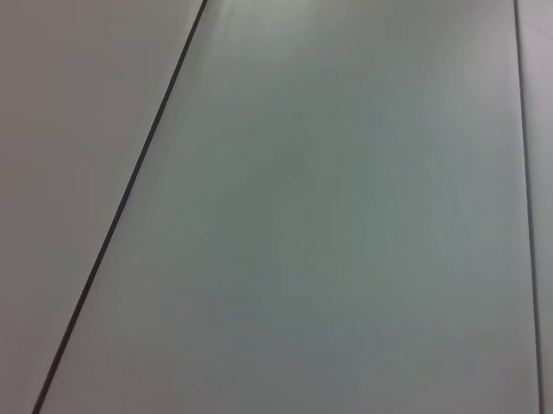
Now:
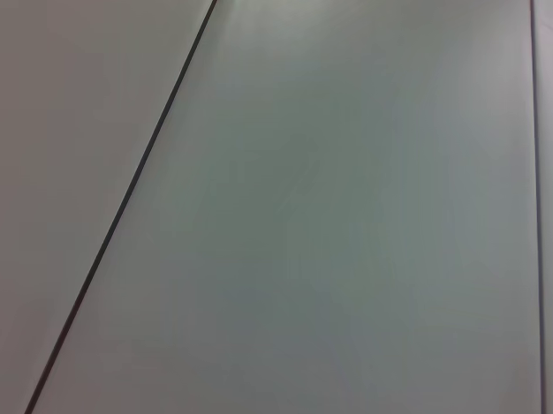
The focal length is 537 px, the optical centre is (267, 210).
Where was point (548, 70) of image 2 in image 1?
[533, 69]
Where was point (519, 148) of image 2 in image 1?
[508, 147]
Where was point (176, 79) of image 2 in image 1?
[170, 83]
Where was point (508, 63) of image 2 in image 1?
[495, 63]
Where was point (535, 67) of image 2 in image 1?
[521, 67]
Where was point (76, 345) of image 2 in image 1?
[77, 350]
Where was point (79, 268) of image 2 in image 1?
[79, 273]
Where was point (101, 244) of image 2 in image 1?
[99, 248]
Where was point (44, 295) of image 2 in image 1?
[44, 300]
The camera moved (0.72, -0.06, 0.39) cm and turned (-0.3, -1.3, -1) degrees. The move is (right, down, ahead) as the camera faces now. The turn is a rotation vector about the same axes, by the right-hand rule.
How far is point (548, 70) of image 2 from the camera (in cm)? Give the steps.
Match in image 1: (533, 69)
Lens distortion: small
Without the rotation = (533, 69) rotated by (0.3, 1.3, 1) degrees = (551, 69)
Disparity in x = 551 - 548 = 3 px, too small to triangulate
Estimated depth: about 73.3 cm
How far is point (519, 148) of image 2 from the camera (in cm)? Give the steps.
Match in image 1: (508, 147)
Lens distortion: small
Without the rotation = (508, 147) rotated by (0.3, 1.3, 1) degrees = (524, 148)
Disparity in x = 524 - 519 = 5 px, too small to triangulate
Estimated depth: about 65.5 cm
